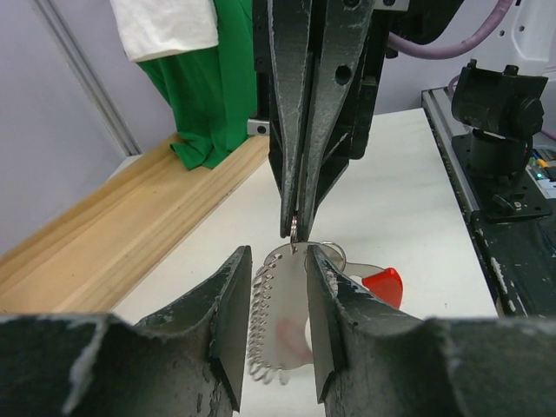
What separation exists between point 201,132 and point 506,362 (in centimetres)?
73.6

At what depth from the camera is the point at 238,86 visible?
604 millimetres

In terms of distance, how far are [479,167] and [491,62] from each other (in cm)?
13.7

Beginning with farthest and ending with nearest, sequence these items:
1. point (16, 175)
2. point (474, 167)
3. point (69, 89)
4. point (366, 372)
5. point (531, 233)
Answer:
point (69, 89) → point (16, 175) → point (474, 167) → point (531, 233) → point (366, 372)

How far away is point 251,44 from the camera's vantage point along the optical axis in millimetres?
550

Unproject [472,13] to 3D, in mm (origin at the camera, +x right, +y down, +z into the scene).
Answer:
(342, -352, 607)

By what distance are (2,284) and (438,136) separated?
29.75 inches

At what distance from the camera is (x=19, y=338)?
1.27 inches

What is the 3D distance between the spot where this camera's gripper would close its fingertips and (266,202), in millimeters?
406

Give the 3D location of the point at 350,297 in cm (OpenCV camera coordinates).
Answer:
(1.8, 2.3, 8.9)

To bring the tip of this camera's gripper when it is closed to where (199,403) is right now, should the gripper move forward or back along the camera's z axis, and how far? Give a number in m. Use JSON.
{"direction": "back", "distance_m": 0.086}

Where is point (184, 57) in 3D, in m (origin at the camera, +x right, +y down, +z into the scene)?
(-0.184, -0.280, 0.628)

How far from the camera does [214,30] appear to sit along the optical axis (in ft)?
1.70

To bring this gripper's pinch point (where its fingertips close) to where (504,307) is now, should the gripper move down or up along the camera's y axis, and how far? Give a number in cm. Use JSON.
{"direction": "down", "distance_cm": 7.8}

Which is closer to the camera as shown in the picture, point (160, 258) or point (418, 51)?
point (418, 51)

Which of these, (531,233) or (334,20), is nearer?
(334,20)

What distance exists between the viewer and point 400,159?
1.816 ft

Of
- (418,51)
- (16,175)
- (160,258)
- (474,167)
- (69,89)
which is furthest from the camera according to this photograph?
(69,89)

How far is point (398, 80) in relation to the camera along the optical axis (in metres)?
0.71

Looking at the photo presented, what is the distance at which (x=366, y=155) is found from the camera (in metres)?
0.58

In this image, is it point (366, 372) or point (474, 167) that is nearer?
point (366, 372)

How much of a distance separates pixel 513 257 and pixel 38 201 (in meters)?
0.78

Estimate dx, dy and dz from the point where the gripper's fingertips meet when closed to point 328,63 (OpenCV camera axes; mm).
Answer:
(24, -87, 10)

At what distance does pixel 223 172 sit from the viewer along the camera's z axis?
0.58 metres

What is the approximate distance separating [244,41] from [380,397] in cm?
57.9

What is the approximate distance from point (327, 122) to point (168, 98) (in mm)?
616

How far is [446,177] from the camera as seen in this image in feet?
1.61
